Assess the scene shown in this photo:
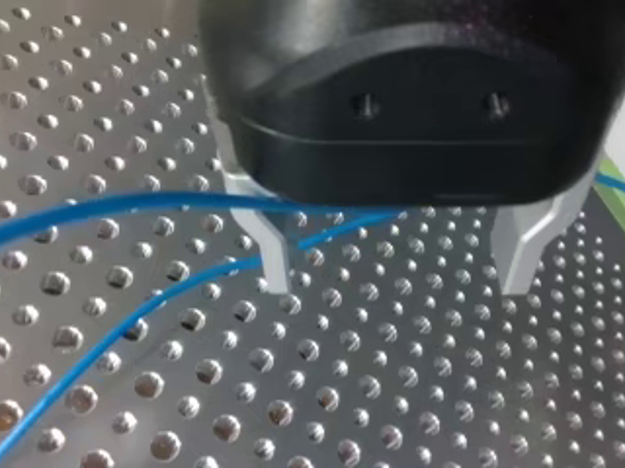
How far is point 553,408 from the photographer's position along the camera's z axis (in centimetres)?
26.4

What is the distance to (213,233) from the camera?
0.237 m

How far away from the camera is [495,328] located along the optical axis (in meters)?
0.277

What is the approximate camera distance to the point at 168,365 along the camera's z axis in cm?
19.9

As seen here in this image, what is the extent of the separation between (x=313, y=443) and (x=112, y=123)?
14.9 cm

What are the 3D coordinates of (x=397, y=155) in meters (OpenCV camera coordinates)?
(0.013, -0.012, 0.089)

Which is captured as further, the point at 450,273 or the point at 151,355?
the point at 450,273

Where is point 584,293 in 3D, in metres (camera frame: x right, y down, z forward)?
(0.153, 0.033, 0.324)

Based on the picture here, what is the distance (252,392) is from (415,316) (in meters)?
0.086

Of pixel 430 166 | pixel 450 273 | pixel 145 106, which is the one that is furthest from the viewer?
pixel 450 273

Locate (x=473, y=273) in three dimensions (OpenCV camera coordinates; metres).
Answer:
(0.081, 0.020, 0.293)

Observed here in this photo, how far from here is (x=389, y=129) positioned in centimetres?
8.5

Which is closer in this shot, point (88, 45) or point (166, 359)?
point (166, 359)

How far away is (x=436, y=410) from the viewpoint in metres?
0.235

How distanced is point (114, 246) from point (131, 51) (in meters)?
0.106

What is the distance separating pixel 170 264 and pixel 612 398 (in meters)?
0.222

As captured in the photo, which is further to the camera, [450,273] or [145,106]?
[450,273]

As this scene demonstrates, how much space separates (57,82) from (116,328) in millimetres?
110

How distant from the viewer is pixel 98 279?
0.674 ft

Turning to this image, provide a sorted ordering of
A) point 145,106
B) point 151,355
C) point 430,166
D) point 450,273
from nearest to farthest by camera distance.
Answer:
1. point 430,166
2. point 151,355
3. point 145,106
4. point 450,273

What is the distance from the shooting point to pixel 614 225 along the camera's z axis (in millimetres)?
383

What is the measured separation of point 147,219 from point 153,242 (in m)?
0.011

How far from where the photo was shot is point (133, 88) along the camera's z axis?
265mm
